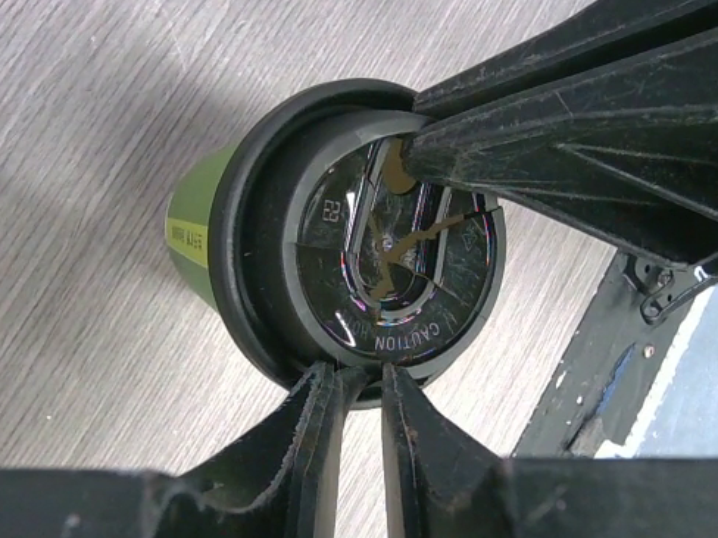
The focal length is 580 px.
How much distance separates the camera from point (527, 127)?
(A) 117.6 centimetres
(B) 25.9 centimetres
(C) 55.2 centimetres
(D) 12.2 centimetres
(D) 12.2 centimetres

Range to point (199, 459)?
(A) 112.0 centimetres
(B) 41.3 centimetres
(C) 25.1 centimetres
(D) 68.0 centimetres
(C) 25.1 centimetres

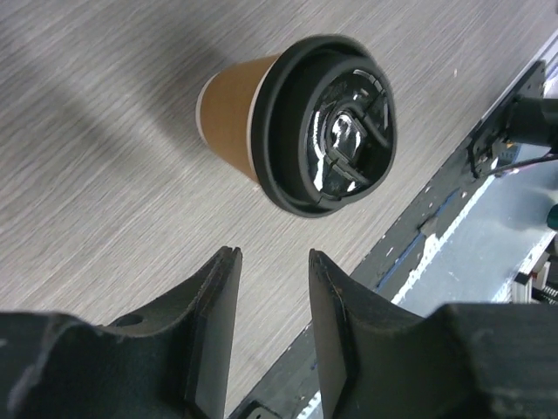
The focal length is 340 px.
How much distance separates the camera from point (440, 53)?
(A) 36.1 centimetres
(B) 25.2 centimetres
(A) 36.1 centimetres

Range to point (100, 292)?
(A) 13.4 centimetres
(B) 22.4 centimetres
(B) 22.4 centimetres

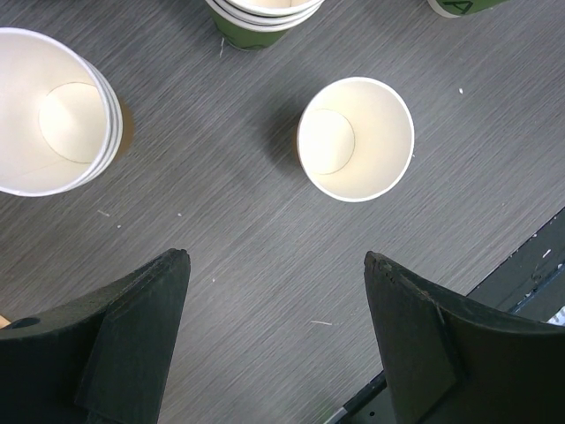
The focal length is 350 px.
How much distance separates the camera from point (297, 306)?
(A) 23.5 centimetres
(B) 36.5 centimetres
(B) 36.5 centimetres

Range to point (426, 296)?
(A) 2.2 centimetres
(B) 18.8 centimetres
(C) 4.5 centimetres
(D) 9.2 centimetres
(D) 9.2 centimetres

